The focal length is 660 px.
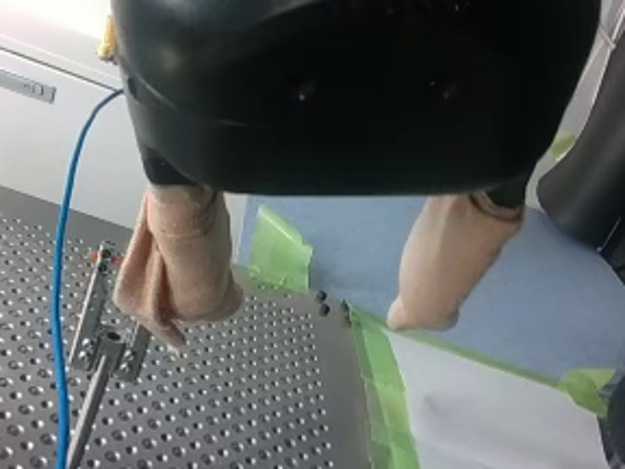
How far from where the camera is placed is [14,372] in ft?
1.413

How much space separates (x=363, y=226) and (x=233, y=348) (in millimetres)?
415

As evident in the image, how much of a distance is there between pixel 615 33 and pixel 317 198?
71.8cm

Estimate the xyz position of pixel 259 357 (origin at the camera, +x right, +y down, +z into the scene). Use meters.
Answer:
(-0.046, 0.107, 0.570)

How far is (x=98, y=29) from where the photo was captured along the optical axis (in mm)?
1222

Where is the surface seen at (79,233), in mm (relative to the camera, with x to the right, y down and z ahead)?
(-230, -1, 642)

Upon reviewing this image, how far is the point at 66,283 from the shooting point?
1.819 feet

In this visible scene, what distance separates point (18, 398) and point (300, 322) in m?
0.302

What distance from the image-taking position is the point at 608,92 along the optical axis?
1.183 meters

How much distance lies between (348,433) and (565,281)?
633 millimetres

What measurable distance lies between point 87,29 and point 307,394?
0.941 meters

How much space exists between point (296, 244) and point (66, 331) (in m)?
0.328

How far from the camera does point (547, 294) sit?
97.9 cm

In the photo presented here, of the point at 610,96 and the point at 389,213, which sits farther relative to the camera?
the point at 610,96

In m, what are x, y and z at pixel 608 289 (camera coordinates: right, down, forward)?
(0.467, 0.088, 1.067)

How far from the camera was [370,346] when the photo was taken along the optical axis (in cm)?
67.2

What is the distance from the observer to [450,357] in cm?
73.1

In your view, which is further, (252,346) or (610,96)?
(610,96)

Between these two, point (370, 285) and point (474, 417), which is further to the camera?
point (370, 285)

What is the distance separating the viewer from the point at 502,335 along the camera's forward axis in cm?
83.9

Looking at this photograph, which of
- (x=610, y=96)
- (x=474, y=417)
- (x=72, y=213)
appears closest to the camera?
(x=474, y=417)

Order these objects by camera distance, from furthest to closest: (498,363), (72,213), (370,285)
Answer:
(370,285) → (498,363) → (72,213)

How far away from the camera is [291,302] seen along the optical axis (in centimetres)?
69.1
